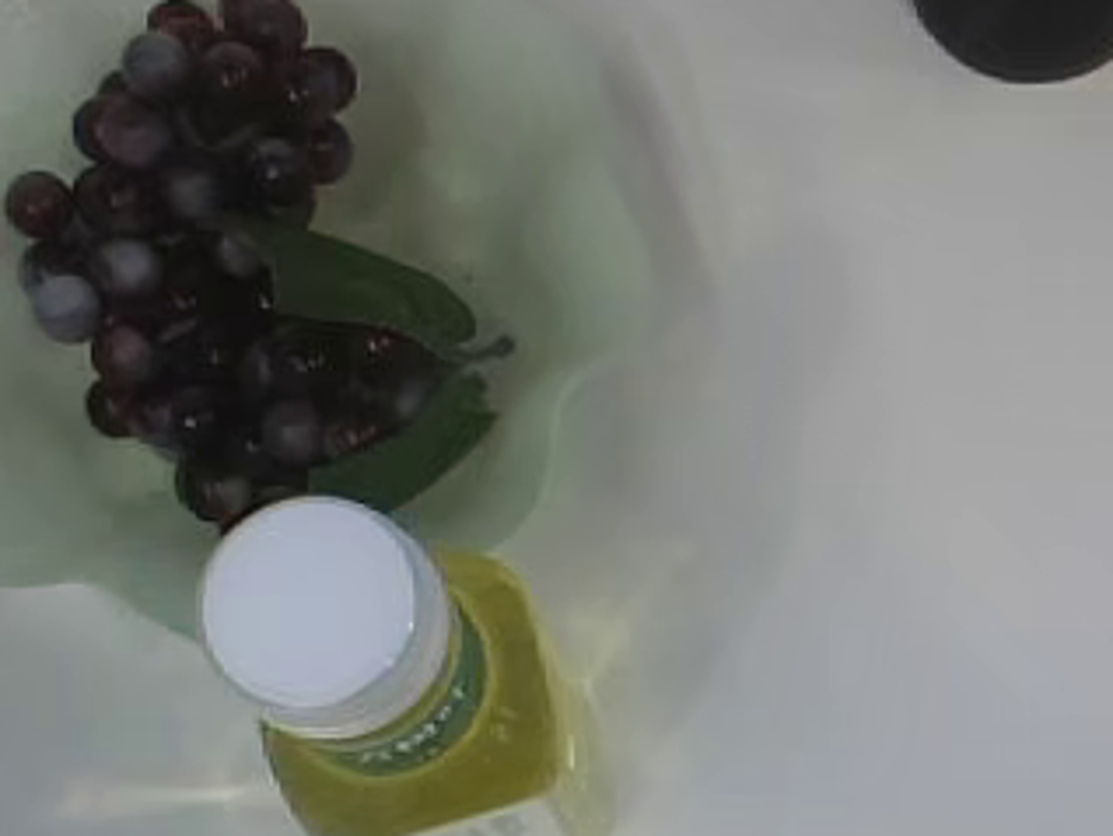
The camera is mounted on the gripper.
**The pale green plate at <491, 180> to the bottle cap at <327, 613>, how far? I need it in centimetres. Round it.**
They're about 26 centimetres apart.

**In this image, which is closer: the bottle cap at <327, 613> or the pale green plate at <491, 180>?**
The bottle cap is in front.

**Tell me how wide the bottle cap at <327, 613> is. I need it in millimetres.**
About 44 millimetres across.

